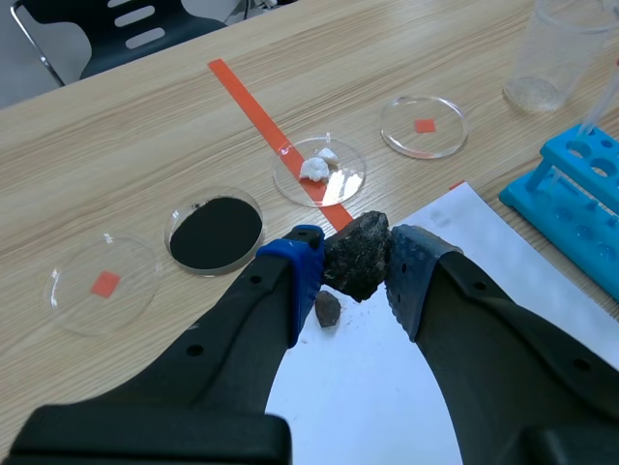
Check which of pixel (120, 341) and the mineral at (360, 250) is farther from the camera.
It's pixel (120, 341).
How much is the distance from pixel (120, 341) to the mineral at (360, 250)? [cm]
~23.4 centimeters
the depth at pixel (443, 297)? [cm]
It's 10.9 centimeters away.
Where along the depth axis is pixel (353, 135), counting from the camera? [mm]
I'd say 394 millimeters.
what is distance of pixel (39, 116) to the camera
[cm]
Maybe 42.7 centimeters.
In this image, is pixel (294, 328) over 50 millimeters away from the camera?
yes
